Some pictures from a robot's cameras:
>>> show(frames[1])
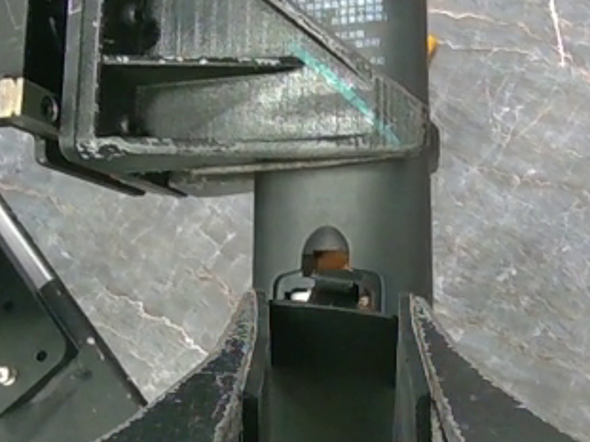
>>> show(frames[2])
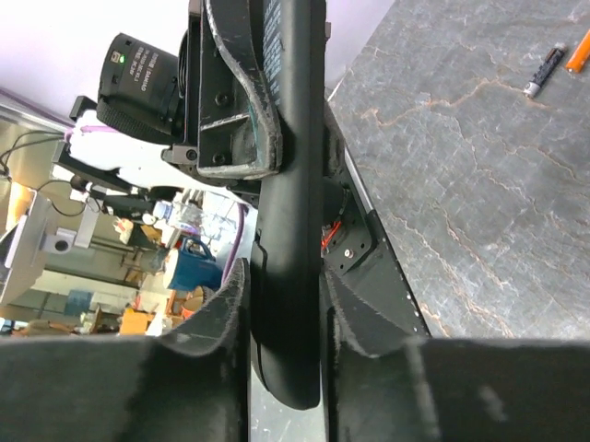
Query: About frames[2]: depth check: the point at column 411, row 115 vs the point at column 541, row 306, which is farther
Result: point at column 411, row 115
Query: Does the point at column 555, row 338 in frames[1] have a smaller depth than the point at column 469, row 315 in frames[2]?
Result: No
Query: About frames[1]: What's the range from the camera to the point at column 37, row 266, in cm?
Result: 44.3
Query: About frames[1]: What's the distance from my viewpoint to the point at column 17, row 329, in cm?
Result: 41.6
